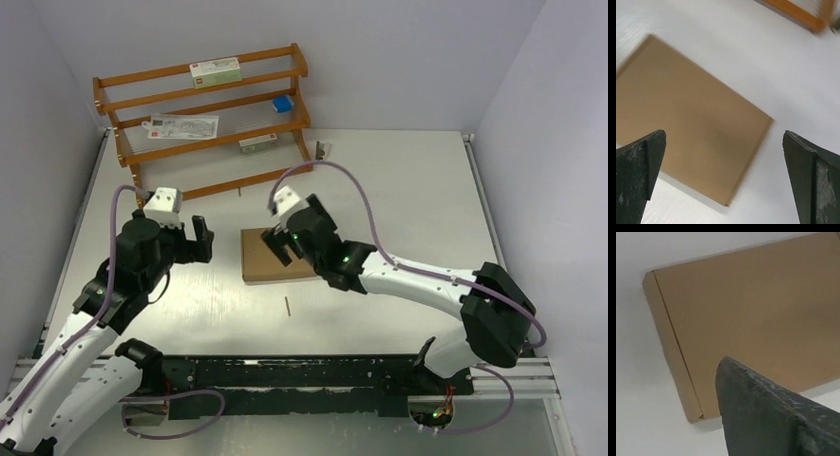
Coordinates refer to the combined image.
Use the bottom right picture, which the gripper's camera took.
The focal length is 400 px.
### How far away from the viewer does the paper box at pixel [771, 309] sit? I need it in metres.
0.367 metres

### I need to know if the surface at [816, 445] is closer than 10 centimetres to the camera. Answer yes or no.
yes

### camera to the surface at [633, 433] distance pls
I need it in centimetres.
32.7 centimetres

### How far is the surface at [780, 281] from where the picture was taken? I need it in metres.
0.378 metres

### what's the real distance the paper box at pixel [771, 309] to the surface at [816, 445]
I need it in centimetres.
28.9 centimetres

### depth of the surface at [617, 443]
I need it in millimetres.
320 millimetres

